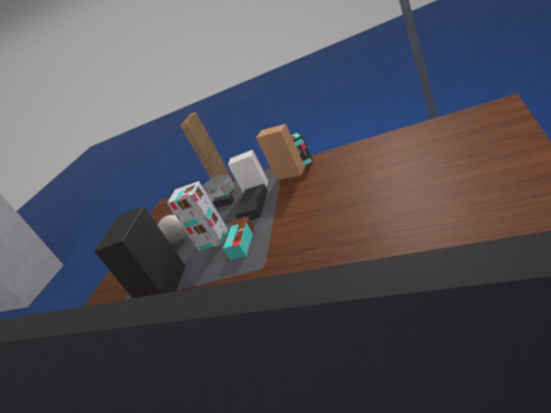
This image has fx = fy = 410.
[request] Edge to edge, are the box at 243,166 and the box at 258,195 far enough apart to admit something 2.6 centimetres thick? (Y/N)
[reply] N
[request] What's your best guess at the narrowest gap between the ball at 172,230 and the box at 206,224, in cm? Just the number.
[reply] 4.5
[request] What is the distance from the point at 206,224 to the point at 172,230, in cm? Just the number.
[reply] 11.9
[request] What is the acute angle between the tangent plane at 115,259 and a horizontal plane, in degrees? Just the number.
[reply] 90
